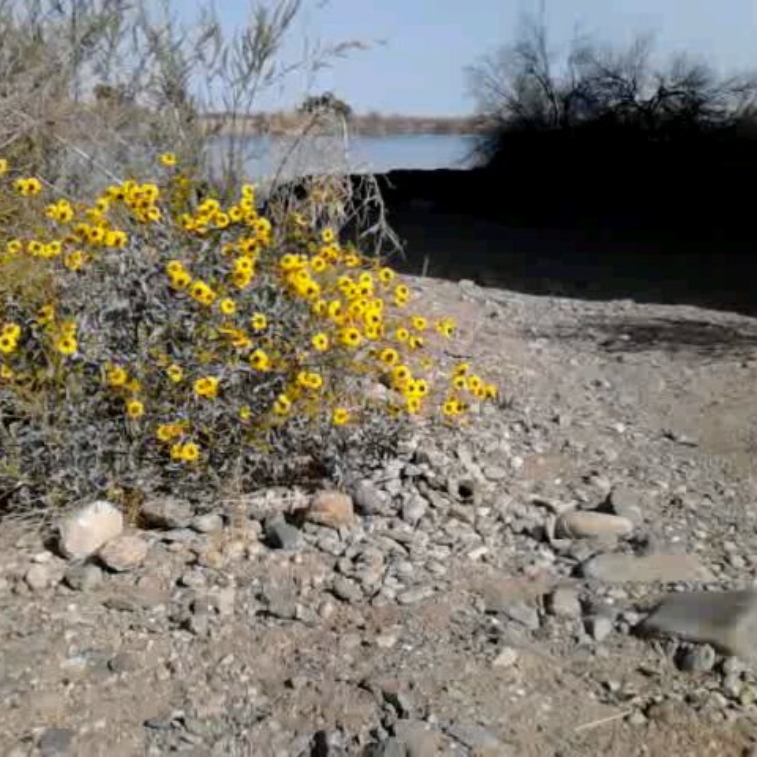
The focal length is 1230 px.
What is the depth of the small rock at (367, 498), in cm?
422.7
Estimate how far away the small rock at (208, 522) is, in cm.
414.1
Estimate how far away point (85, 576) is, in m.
3.869
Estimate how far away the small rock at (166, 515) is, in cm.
418.4
